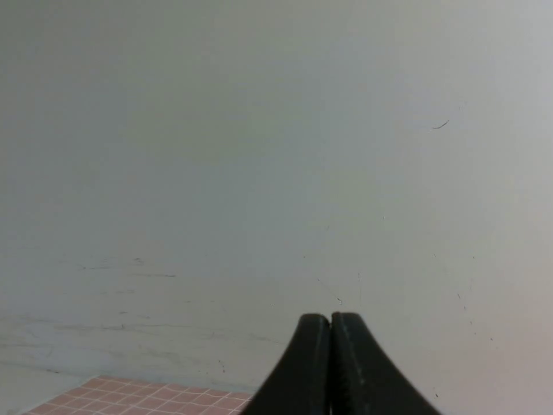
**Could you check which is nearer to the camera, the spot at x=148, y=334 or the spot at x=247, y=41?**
spot at x=247, y=41

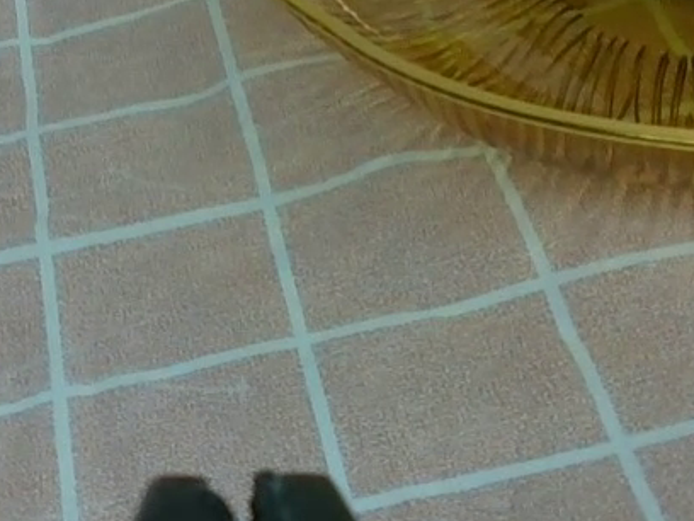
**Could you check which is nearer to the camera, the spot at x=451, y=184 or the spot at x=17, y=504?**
spot at x=17, y=504

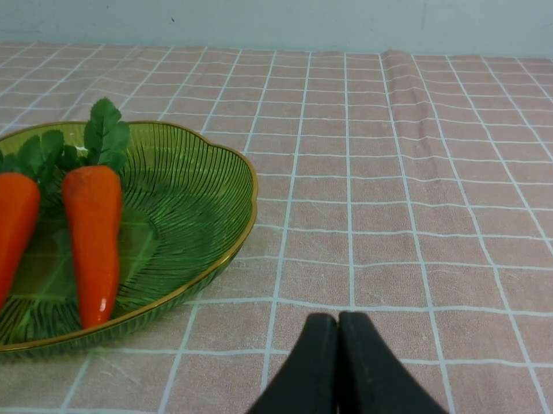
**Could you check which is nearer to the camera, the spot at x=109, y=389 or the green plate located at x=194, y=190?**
spot at x=109, y=389

